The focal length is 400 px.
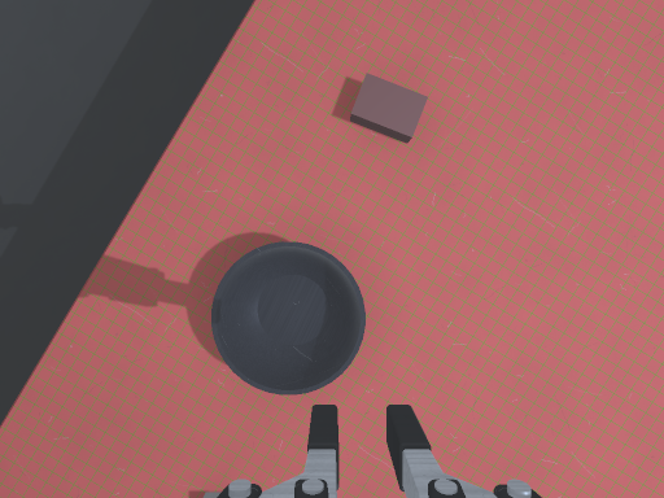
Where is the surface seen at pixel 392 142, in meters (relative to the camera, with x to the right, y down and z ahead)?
(0.041, -0.072, 0.269)

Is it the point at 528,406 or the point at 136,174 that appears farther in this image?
the point at 136,174

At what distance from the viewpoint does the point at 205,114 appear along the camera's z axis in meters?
0.269

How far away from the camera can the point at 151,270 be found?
27.2cm

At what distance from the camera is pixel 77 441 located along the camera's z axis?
27.5cm

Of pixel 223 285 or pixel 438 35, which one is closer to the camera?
pixel 223 285

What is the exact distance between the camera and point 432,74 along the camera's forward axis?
26.8 centimetres

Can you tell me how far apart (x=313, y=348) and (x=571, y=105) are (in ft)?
0.780

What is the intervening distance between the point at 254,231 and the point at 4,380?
3.265 feet

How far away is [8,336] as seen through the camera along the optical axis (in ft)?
2.724

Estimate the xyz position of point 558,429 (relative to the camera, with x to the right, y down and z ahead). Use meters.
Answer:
(0.156, 0.124, 0.274)

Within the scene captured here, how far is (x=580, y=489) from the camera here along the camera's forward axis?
275 millimetres

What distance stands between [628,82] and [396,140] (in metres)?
0.160

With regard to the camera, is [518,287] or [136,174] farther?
[136,174]

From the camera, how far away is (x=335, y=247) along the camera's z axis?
0.271 m

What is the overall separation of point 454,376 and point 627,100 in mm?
219

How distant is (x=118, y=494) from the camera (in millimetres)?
276
